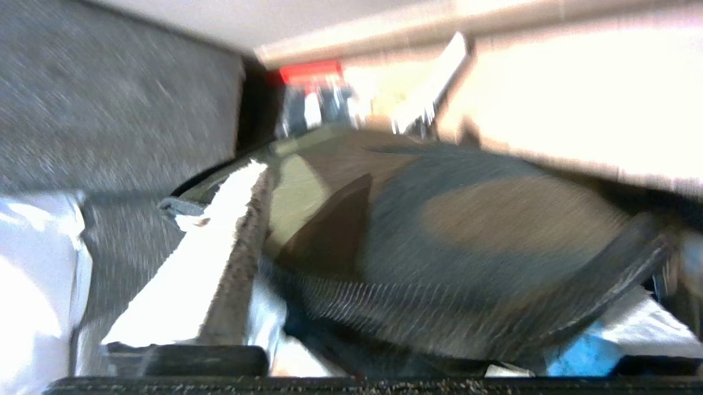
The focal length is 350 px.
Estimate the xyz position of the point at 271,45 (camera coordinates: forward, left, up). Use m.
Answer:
(0.559, 0.127, 0.245)

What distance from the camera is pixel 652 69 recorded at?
29.8cm

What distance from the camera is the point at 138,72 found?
1.665 ft

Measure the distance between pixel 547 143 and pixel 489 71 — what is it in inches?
4.28

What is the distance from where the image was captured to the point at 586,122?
33.3 cm

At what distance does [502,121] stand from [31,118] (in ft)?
1.86

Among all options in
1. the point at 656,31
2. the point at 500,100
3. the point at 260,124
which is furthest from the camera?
the point at 260,124

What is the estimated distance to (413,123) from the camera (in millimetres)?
477

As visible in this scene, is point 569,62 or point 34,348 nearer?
point 569,62

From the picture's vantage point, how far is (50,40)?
17.32 inches

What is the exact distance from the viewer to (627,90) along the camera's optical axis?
1.017 ft

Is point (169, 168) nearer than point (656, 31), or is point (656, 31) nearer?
point (656, 31)

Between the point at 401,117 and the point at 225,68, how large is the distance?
0.31 m

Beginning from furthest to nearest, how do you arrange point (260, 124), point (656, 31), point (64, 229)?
1. point (260, 124)
2. point (64, 229)
3. point (656, 31)

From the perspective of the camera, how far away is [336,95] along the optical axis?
1.961 ft

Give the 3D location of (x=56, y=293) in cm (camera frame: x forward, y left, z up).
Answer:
(50.6, 42.4, -13.3)

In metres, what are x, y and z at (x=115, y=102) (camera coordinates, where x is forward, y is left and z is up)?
(0.493, 0.331, 0.138)

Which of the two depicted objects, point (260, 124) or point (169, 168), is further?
point (260, 124)

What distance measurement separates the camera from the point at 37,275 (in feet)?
1.60

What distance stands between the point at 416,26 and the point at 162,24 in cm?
37.7

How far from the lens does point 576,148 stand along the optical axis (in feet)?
1.11

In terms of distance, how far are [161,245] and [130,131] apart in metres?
0.20

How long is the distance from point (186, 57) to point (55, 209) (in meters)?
0.29
